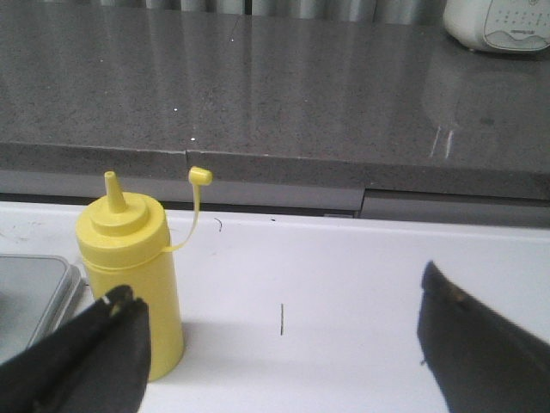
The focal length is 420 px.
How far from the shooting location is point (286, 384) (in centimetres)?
37.6

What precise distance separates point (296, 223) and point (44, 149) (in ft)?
1.034

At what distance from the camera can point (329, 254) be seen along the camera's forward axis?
50.6 centimetres

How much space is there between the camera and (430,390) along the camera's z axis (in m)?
0.377

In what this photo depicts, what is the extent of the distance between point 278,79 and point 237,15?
14.83 inches

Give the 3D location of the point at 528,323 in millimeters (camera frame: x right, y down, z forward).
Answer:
(263, 130, 439)

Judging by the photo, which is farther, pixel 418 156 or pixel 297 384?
pixel 418 156

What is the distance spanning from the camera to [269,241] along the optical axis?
519mm

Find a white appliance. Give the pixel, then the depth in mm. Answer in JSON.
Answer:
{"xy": [498, 24], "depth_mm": 775}

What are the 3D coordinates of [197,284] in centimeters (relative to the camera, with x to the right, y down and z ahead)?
(-8.2, 9.5, 46.1)

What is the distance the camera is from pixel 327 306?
445 millimetres

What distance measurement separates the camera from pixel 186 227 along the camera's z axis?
0.531 metres

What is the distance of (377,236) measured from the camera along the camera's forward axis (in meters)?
0.535

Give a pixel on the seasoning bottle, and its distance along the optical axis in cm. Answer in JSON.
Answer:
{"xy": [131, 271], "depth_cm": 28.7}

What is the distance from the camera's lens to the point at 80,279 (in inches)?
17.28

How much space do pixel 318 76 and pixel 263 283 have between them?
0.398 m

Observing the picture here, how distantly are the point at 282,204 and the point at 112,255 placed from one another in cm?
30.6

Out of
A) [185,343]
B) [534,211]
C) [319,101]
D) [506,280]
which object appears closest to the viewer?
[185,343]

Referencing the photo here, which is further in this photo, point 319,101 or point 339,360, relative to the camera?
point 319,101
